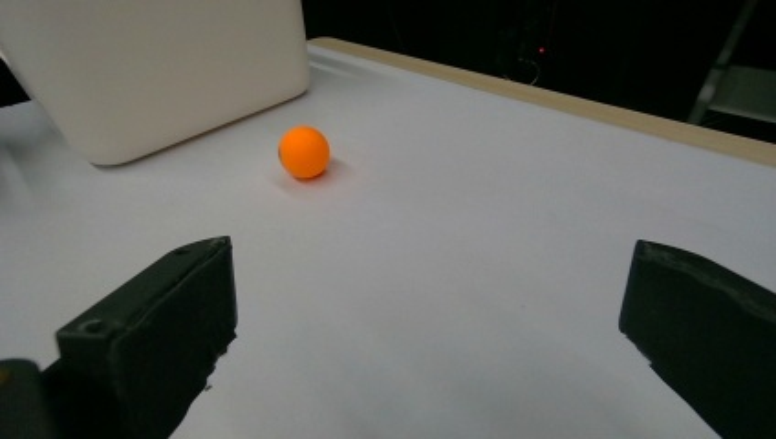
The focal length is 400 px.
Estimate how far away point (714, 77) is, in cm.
118.7
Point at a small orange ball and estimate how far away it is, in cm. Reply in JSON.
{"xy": [302, 150], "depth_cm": 29.9}
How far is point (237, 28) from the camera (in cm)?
36.4
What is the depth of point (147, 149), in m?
0.356
